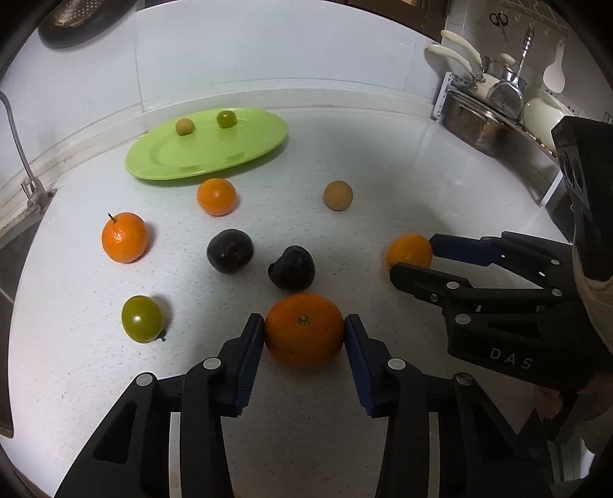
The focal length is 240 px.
With the green plate at (163, 154) as the goal, is the required motion of the small tan fruit at (337, 194) to the left or to the right in the image? left
Suppose the fingers open to 4cm. Is the small tan fruit at (337, 194) too wide to slip between them? (yes/no) no
